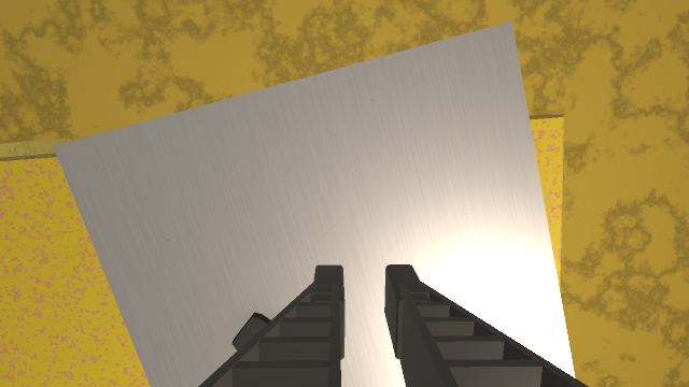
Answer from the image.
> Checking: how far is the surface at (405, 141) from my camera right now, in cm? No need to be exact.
About 30 centimetres.
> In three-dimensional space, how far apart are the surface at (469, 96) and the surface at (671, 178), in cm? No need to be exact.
About 125 centimetres.
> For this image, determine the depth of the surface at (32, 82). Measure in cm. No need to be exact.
About 108 centimetres.
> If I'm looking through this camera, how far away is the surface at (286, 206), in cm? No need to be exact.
About 31 centimetres.
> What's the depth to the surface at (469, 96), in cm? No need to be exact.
About 30 centimetres.
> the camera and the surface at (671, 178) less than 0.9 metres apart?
Nope.
